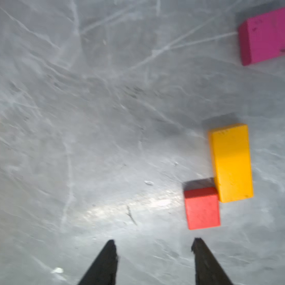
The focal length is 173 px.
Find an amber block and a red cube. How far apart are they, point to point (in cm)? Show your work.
Amber block: at (231, 162), depth ≈ 14.5 cm
Red cube: at (201, 209), depth ≈ 15.6 cm
Gap across the image ≈ 4.5 cm
Depth gap = 15.6 - 14.5 = 1.1 cm
Distance = √(gap across the image² + depth gap²) = √(4.5² + 1.1²) = 4.6 cm
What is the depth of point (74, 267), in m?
0.19
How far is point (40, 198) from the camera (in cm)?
17.3
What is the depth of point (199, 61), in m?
0.14
